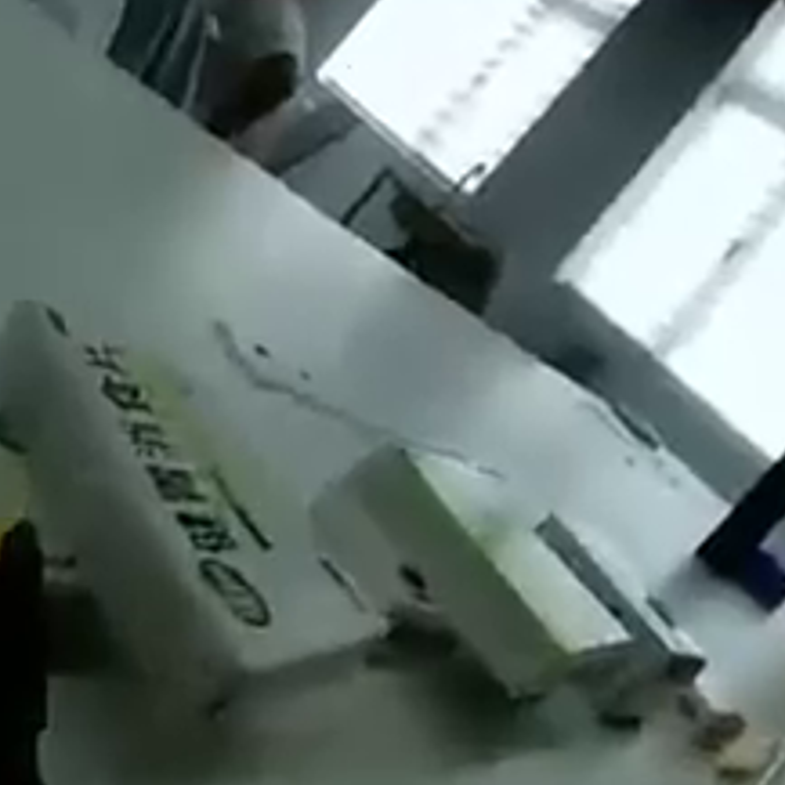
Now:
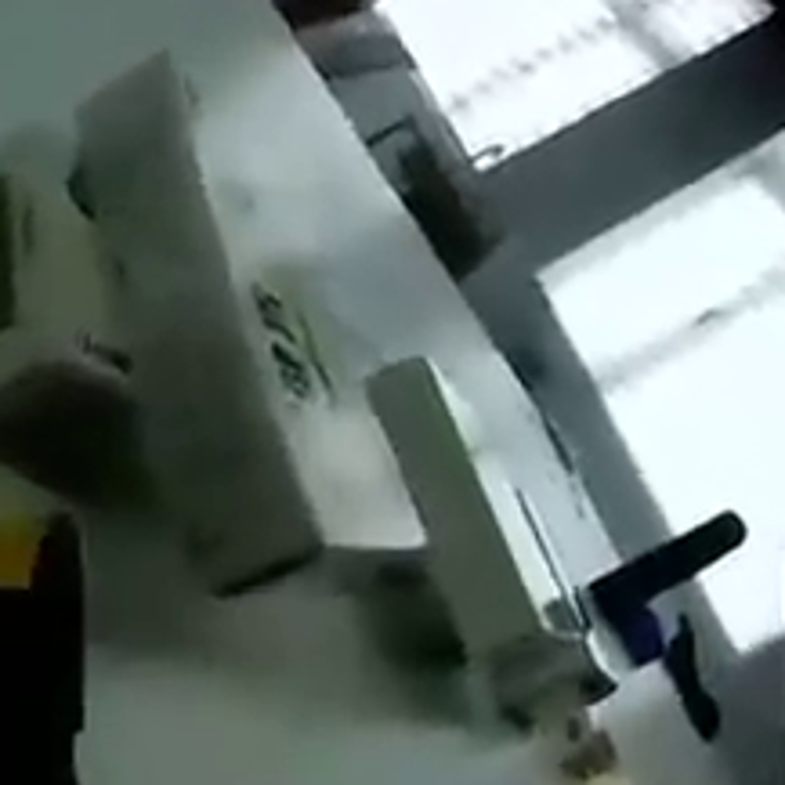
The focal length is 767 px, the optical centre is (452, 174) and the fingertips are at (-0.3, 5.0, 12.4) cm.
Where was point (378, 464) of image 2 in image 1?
[333, 590]
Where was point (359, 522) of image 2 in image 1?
[306, 640]
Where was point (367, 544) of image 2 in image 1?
[329, 650]
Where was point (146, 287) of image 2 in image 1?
[76, 493]
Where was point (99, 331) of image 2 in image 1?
[49, 543]
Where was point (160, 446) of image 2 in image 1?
[117, 620]
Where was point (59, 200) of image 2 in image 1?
out of view
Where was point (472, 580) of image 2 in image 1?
[498, 632]
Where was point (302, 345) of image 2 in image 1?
[220, 506]
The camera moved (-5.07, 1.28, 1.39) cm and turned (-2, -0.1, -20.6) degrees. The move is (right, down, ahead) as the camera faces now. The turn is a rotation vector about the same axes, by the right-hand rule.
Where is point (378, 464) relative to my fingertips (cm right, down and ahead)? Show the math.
Same point in image 1: (333, 590)
Lens distortion: too large to triangulate
Estimated depth ≈ 17.1 cm
Right of the camera ≈ -1.8 cm
Down from the camera ≈ 6.8 cm
Offset = (right, down, depth) - fingertips = (-1.8, 6.8, 17.1) - (-0.3, 5.0, 12.4) = (-1.5, 1.8, 4.7) cm
Between the fingers? no
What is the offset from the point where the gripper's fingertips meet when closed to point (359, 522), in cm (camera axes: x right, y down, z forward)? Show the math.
Same point in image 1: (306, 640)
Lens distortion: too large to triangulate
Estimated depth ≈ 14.0 cm
Right of the camera ≈ -1.8 cm
Down from the camera ≈ 6.9 cm
Offset = (right, down, depth) - fingertips = (-1.8, 6.9, 14.0) - (-0.3, 5.0, 12.4) = (-1.5, 1.9, 1.6) cm
Between the fingers? no
